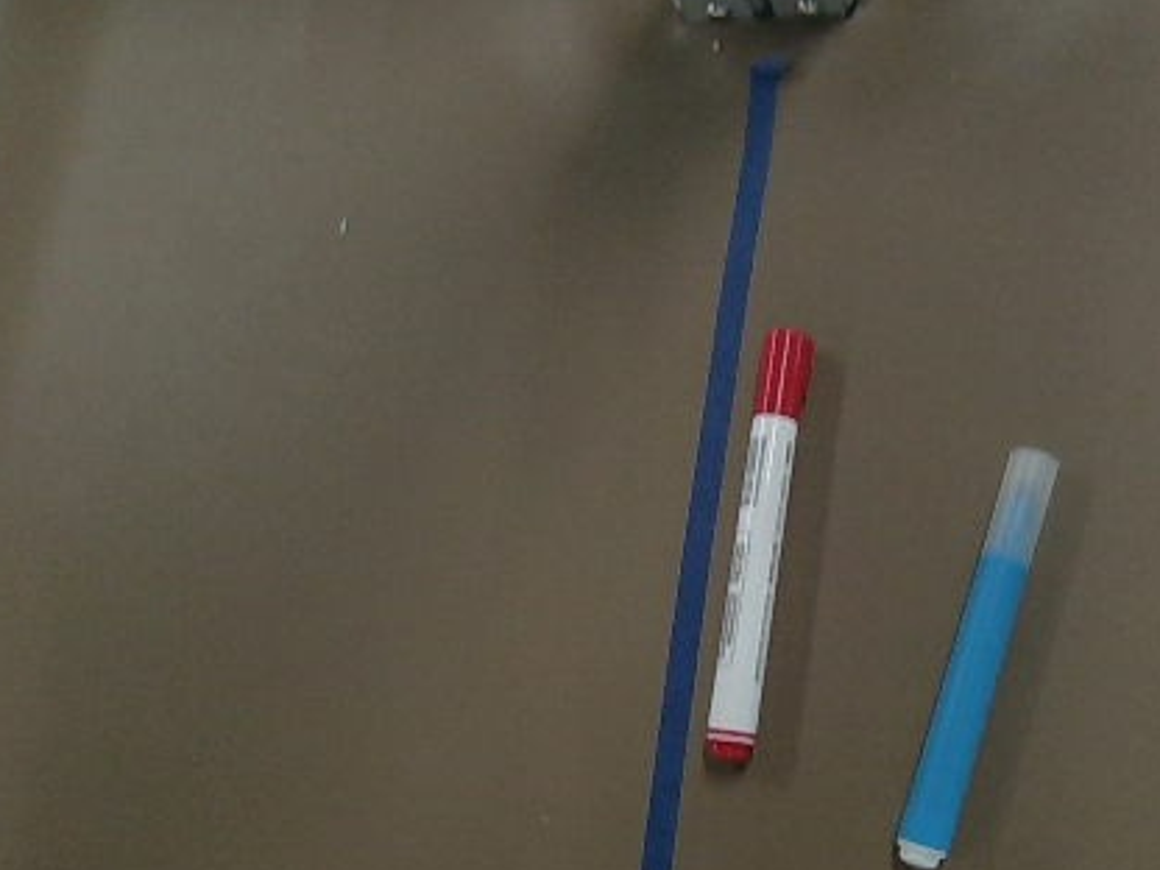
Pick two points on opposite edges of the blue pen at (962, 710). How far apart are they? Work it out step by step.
Actual span ≈ 13.0 cm
Edges: (916, 868), (1039, 454)
Span in pixels = sqrt((1039 - 916)^2 + (868 - 454)^2) = 432 px
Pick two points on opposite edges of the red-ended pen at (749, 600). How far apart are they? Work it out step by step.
Actual span ≈ 14.0 cm
Edges: (725, 763), (791, 330)
Span in pixels = sqrt((791 - 725)^2 + (763 - 330)^2) = 438 px
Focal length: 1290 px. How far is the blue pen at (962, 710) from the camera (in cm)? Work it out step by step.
Depth = focal length * actual span / span in pixels = 1290 * 13.0 / 432 = 38.8 cm
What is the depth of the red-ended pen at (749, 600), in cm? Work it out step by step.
Depth = focal length * actual span / span in pixels = 1290 * 14.0 / 438 = 41.2 cm
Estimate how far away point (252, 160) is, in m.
0.487
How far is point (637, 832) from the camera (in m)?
0.410
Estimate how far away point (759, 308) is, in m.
0.427
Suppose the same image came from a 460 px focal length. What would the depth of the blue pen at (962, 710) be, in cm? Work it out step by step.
Depth = focal length * actual span / span in pixels = 460 * 13.0 / 432 = 13.8 cm
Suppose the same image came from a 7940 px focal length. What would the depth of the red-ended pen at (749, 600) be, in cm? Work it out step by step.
Depth = focal length * actual span / span in pixels = 7940 * 14.0 / 438 = 253.8 cm
